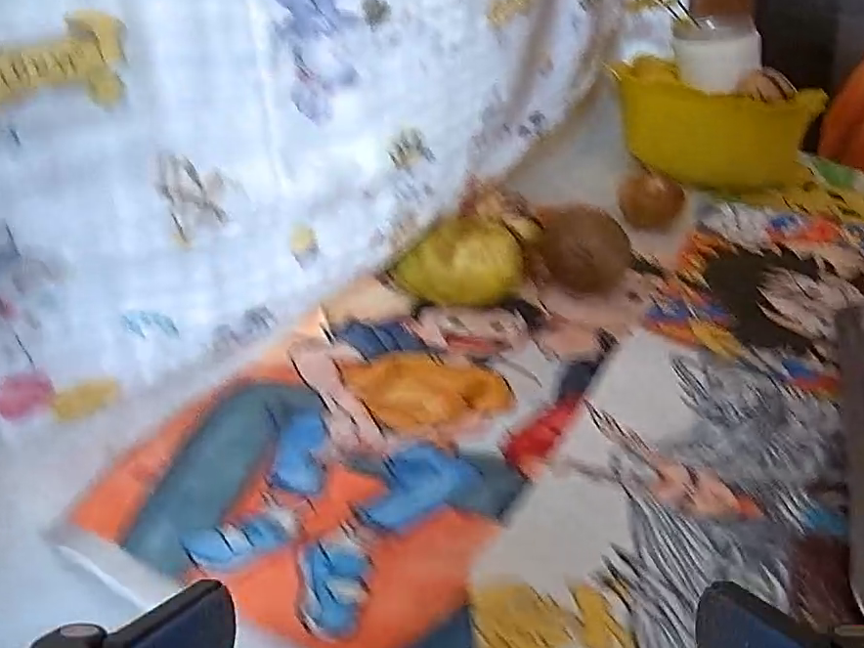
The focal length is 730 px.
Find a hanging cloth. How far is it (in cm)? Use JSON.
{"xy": [69, 76], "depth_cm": 17.5}
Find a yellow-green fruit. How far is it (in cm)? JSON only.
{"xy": [465, 262], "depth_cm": 39.0}
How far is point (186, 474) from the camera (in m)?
0.276
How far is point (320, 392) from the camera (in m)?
0.334
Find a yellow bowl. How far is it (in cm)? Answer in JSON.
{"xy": [714, 145], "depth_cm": 58.3}
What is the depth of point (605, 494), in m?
0.283
